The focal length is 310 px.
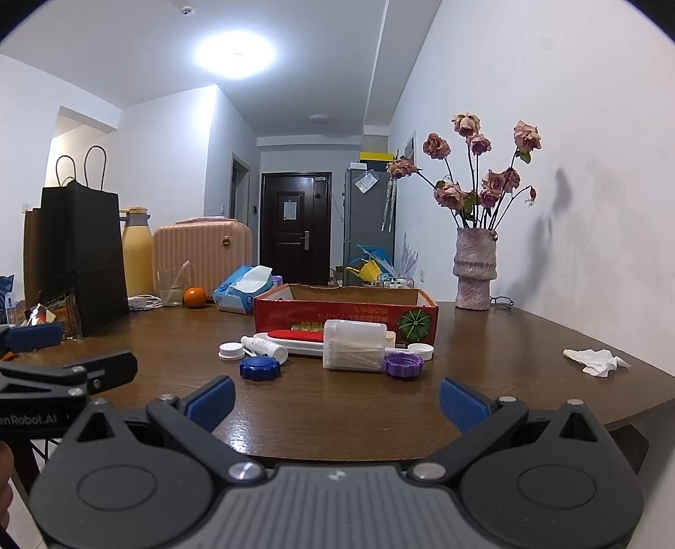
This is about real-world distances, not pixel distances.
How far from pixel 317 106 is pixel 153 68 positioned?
6.929ft

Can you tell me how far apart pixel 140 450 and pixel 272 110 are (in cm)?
438.4

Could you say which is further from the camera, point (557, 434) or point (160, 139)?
point (160, 139)

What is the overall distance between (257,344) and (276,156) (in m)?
5.111

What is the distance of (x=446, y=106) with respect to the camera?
1487mm

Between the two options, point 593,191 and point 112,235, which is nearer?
point 593,191

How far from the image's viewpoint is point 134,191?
2731 mm

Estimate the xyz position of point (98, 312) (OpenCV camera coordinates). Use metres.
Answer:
(-0.530, 0.016, 0.544)

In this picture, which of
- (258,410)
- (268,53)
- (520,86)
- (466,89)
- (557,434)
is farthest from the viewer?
(268,53)

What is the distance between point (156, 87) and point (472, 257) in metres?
3.569

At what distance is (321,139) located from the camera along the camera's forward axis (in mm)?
4554

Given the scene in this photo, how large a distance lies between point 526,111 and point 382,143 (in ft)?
10.787

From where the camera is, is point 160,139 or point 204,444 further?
point 160,139

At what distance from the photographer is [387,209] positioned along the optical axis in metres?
3.305

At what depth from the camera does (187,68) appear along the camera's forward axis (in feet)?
7.008

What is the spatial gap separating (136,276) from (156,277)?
9.2cm

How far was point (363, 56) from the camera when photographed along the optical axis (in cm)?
221.8

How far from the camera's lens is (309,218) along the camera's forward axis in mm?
4996

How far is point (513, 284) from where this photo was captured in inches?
38.06

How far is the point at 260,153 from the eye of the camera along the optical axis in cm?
476.1

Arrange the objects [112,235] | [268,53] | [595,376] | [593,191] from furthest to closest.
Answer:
[268,53] > [112,235] > [593,191] > [595,376]

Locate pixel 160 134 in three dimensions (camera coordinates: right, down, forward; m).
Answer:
(-1.954, -1.859, 2.650)

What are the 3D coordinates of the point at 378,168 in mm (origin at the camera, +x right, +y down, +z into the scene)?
(445, -1535, 3286)
